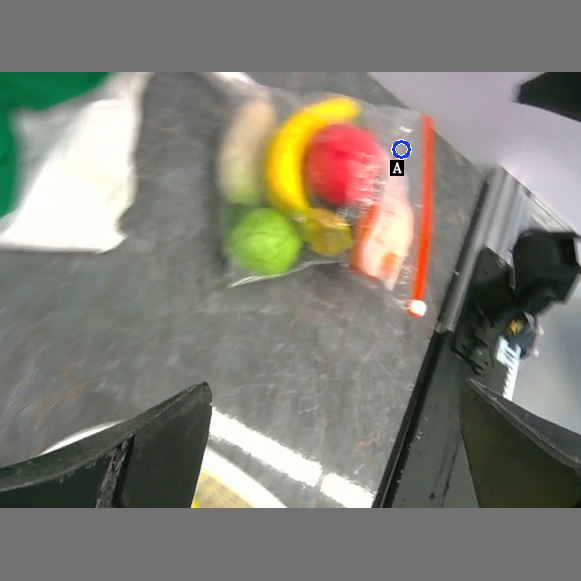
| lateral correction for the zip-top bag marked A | right |
